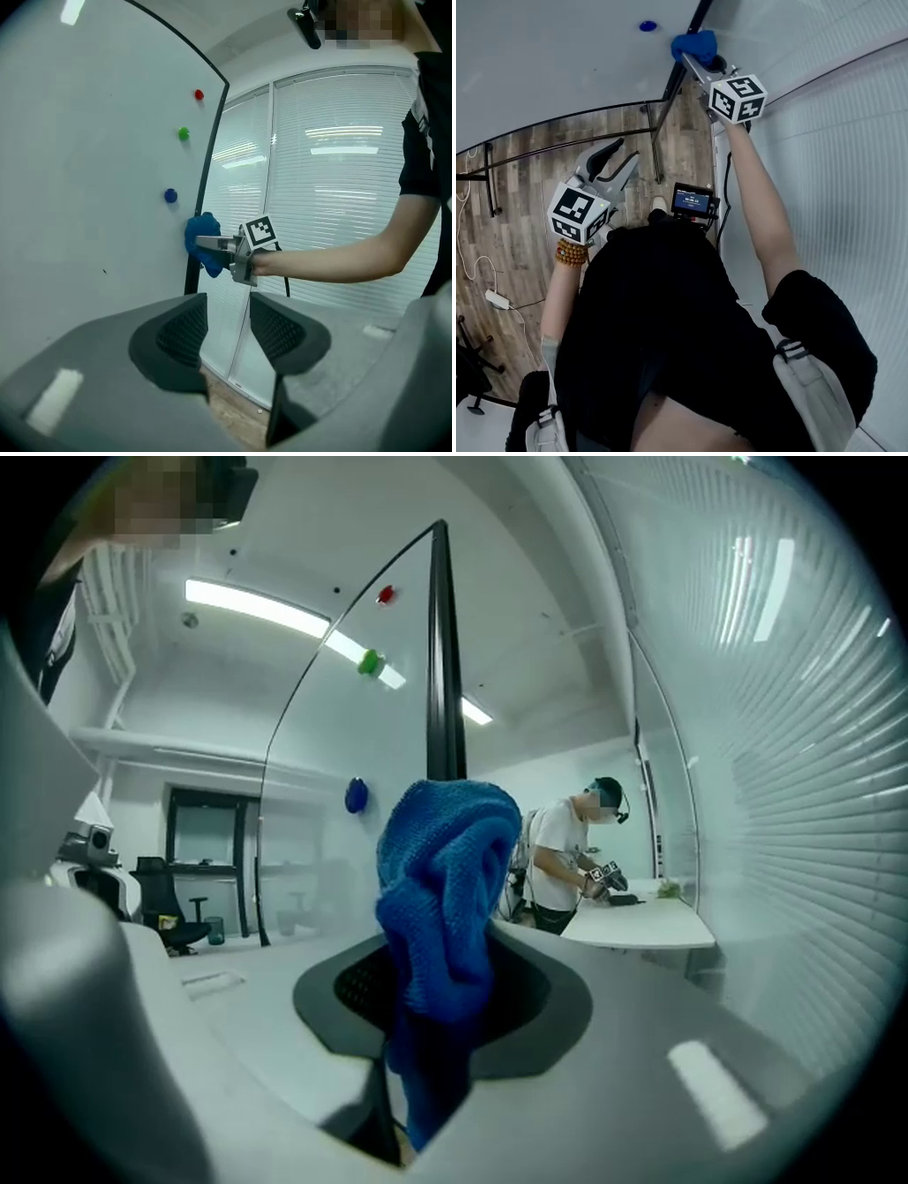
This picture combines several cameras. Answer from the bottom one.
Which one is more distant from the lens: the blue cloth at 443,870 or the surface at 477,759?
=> The surface at 477,759.
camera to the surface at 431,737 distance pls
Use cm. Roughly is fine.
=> 13 cm.
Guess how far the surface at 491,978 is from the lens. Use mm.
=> 79 mm.
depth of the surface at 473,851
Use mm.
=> 80 mm.
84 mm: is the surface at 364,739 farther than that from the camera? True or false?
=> True.
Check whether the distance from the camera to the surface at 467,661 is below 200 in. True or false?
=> True.
